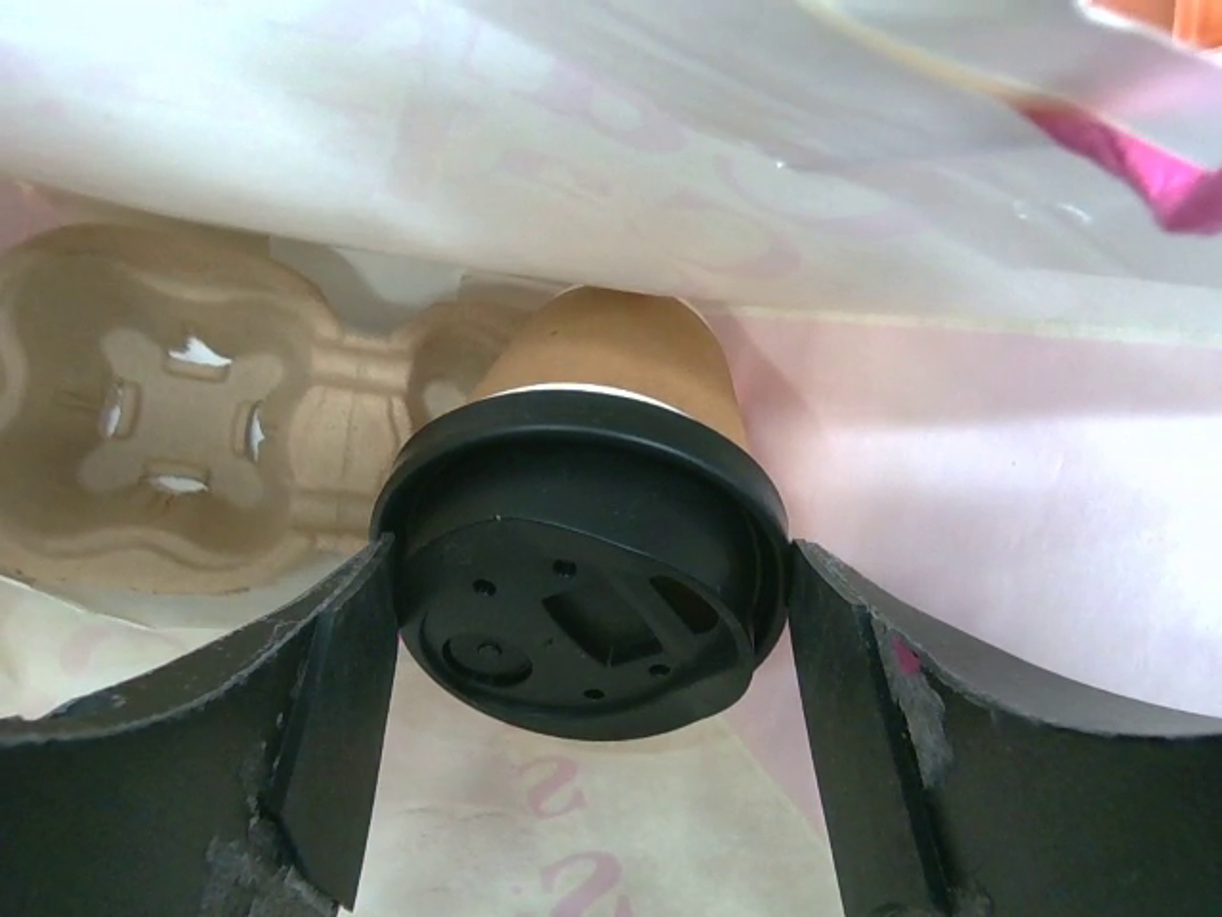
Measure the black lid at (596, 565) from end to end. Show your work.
Real span ≈ 7.0 cm
Edges: (400, 556), (781, 574)
Apparent span = √((781 − 400)² + (574 − 556)²) = 381 px
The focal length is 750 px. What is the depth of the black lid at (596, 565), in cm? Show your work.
Distance from the camera = focal length × real span ÷ apparent span = 750 × 7.0 ÷ 381 = 13.8 cm
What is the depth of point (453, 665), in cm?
15.5
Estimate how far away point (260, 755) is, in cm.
8.4
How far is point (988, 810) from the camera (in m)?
0.071
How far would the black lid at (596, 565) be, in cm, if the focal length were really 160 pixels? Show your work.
Distance from the camera = focal length × real span ÷ apparent span = 160 × 7.0 ÷ 381 = 2.9 cm
